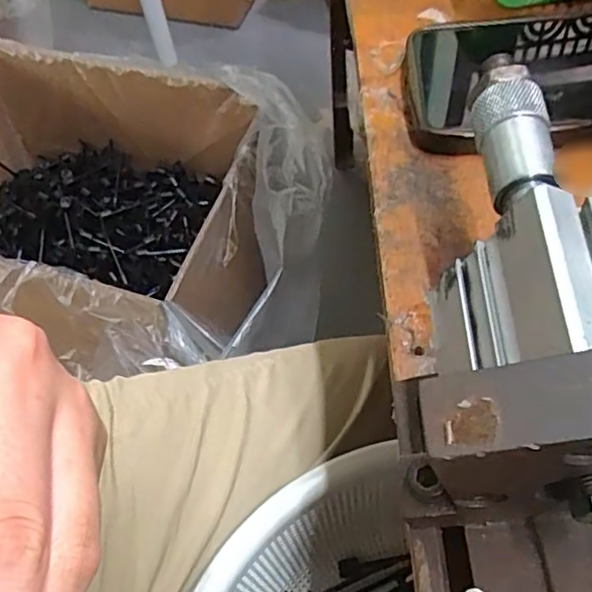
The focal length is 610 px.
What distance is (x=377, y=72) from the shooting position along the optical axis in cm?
33.6

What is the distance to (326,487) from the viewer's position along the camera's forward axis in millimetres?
395

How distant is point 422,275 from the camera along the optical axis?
0.265 metres

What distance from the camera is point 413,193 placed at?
293 mm

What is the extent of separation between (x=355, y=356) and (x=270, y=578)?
0.563 feet

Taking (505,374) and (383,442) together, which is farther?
(383,442)

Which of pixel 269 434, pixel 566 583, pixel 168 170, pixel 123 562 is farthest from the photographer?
pixel 168 170

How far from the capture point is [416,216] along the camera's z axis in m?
0.285

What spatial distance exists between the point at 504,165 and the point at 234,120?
623mm

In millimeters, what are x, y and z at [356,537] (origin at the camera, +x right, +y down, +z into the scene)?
(47, 189, 452)

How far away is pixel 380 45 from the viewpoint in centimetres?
34.9

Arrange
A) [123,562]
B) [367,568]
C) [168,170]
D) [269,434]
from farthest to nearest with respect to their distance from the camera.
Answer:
[168,170]
[367,568]
[269,434]
[123,562]

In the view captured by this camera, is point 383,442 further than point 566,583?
Yes

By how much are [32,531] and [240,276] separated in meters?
0.576

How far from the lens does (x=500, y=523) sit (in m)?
0.179

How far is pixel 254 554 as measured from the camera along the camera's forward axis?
378mm

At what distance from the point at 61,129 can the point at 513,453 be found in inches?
35.70

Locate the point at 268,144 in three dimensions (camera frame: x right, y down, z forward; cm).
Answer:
(-2.8, -15.5, 67.8)

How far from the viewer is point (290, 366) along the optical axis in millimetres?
435

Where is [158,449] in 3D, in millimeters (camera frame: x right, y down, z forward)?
(-86, 97, 371)

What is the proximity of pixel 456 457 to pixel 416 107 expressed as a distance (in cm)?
22.0

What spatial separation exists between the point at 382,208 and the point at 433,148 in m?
0.042
